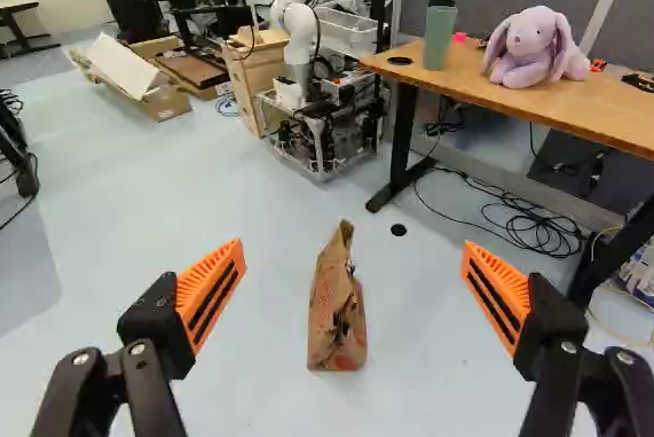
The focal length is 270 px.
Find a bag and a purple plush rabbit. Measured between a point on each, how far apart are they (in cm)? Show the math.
Bag: at (337, 307), depth ≈ 69.8 cm
Purple plush rabbit: at (534, 48), depth ≈ 70.5 cm
Gap across the image ≈ 84.1 cm
Depth gap = 70.5 - 69.8 = 0.7 cm
Total distance = sqrt(gap across the image^2 + depth gap^2) = sqrt(84.1^2 + 0.7^2) = 84.1 cm
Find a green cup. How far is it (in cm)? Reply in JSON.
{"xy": [438, 33], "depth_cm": 82.8}
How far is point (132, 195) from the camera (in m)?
1.45
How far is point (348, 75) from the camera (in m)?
1.37
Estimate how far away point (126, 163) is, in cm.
166.0
